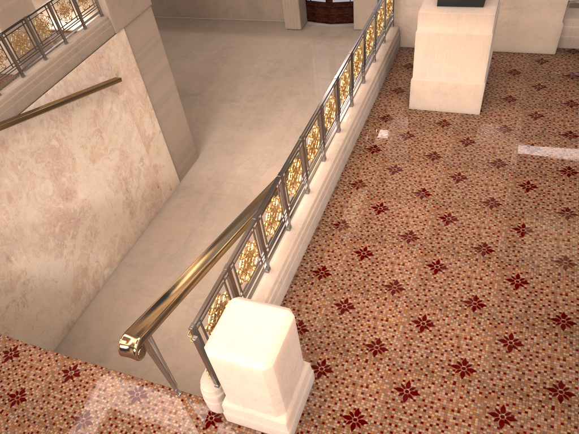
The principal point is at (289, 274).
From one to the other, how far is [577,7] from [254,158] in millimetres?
8302

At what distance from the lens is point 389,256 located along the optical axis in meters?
3.90

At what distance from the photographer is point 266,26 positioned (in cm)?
1395

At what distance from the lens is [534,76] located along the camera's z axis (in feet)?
17.4

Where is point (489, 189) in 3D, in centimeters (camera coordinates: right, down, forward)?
(171, -73, 426)

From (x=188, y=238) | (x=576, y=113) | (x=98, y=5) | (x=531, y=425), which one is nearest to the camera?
(x=531, y=425)

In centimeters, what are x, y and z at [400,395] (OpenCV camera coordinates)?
(70, 76, 314)

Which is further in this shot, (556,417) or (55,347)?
(55,347)

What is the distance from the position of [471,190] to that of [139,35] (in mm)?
6153

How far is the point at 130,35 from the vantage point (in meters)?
7.70

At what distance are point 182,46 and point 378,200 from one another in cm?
1163

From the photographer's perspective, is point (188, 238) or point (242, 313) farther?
point (188, 238)

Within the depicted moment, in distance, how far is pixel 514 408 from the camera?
9.82 ft

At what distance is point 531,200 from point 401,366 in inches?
76.6

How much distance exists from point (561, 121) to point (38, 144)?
6.11 metres

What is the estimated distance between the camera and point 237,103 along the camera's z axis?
11.4m

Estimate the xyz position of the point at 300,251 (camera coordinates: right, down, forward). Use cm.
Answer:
(9, -18, 393)

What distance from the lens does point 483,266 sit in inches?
147

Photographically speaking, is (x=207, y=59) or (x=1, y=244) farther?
(x=207, y=59)

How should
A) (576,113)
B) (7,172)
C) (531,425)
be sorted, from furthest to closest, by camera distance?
(7,172) > (576,113) > (531,425)

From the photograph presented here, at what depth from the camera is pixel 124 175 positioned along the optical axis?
321 inches

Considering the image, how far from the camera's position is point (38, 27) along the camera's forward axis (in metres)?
6.88

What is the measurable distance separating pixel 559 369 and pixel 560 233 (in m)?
1.22
